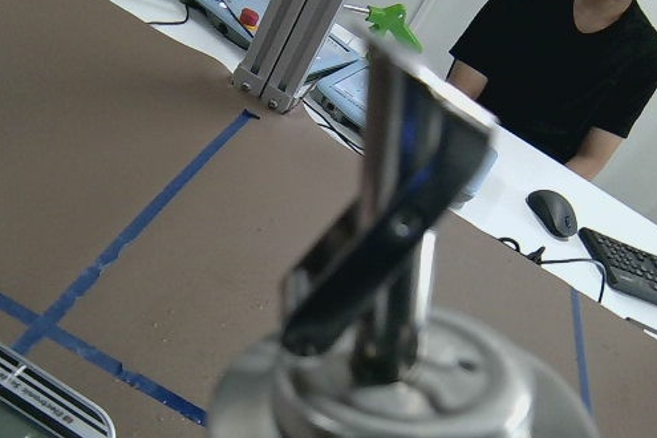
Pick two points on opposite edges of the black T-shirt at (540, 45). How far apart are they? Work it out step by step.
Real size ≈ 44.9 cm
Edges: (481, 9), (641, 109)
Size in the image = √((641 - 481)² + (109 - 9)²) = 189 px
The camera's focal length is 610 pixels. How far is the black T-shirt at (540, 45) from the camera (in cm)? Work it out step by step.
Distance from the camera = focal length × real size / size in the image = 610 × 44.9 / 189 = 144.9 cm
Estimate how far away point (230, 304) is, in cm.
42.2
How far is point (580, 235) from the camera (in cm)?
106.4
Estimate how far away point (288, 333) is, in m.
0.148
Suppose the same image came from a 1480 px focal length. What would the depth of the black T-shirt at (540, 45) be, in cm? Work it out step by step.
Distance from the camera = focal length × real size / size in the image = 1480 × 44.9 / 189 = 351.6 cm
